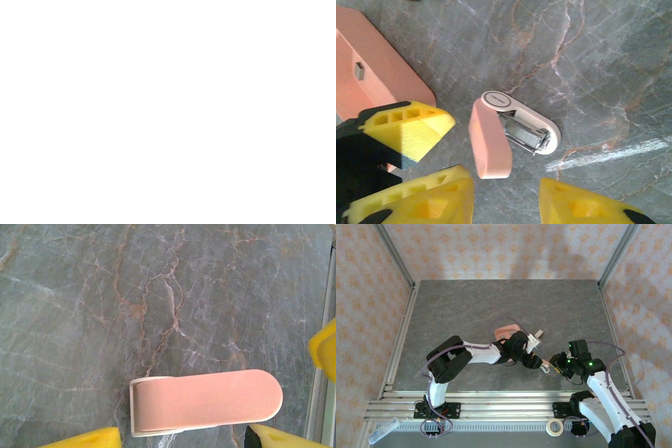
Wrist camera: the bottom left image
Prompt: Check whether the stapler at 204,402 measures more than 0.5 in from side to side.
Response: Yes

Prompt: What size is the stapler at 204,402 along its longest edge in inches?
Response: 2.8 in

